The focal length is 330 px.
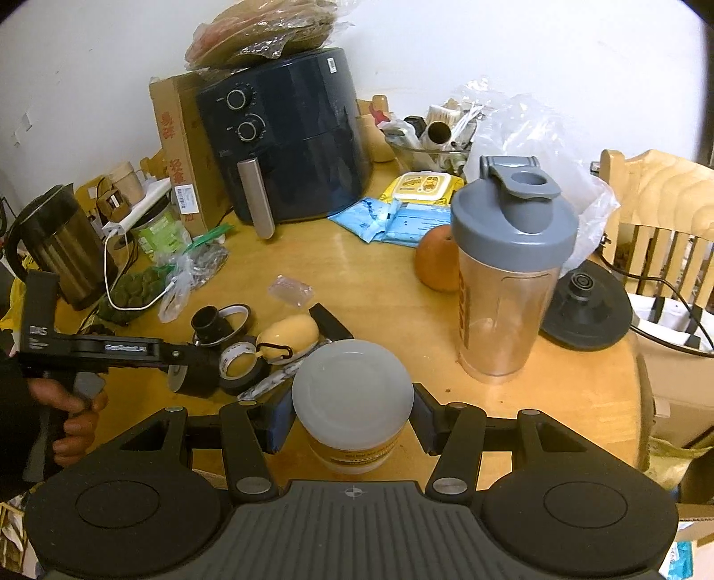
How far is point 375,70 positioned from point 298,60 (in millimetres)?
347

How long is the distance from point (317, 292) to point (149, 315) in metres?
0.30

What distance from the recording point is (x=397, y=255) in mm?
463

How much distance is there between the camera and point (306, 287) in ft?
1.45

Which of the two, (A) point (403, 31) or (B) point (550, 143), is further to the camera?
(A) point (403, 31)

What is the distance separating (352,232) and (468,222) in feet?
1.09

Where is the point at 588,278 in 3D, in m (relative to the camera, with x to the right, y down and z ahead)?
(0.270, -0.036, 0.313)

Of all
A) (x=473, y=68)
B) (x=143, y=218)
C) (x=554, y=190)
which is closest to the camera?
(x=554, y=190)

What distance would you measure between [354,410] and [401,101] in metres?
0.77

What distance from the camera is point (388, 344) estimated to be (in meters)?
0.36

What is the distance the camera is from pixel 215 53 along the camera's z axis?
0.34 m

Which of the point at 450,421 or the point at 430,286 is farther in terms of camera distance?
the point at 430,286

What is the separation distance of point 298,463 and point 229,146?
18.71 inches

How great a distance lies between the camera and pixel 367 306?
408mm

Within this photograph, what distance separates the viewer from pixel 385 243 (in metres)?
0.49

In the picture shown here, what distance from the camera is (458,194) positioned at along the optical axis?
0.22 metres

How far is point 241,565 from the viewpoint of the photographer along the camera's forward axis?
0.04m

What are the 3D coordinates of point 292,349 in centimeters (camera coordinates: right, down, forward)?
(-6.0, 3.9, 32.8)

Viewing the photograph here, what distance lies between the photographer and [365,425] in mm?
120

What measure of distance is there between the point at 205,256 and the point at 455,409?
21.33 inches

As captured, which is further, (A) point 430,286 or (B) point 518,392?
(A) point 430,286

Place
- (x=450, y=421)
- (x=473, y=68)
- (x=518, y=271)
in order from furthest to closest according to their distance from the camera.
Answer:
(x=473, y=68) → (x=518, y=271) → (x=450, y=421)

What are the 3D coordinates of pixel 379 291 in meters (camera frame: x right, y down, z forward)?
(0.034, -0.023, 0.420)
